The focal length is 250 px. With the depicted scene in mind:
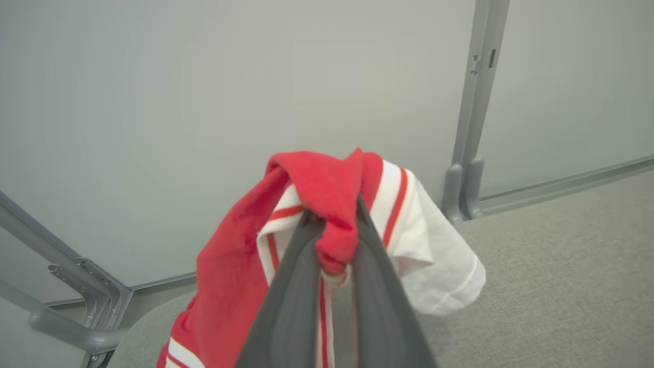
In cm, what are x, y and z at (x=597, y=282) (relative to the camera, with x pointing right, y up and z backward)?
(27.2, -10.8, -23.6)

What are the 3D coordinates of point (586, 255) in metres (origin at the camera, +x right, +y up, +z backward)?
(0.282, -0.087, -0.258)

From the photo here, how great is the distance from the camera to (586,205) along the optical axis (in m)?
0.30

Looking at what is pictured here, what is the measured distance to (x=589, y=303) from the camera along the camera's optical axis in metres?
0.22

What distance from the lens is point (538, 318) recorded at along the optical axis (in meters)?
0.23

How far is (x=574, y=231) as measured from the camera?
0.28 m

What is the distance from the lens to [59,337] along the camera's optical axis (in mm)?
462

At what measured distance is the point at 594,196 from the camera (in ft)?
1.03

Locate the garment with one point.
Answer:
[239, 265]

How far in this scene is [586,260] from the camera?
25.4cm

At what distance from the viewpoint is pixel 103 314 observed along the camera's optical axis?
0.60m
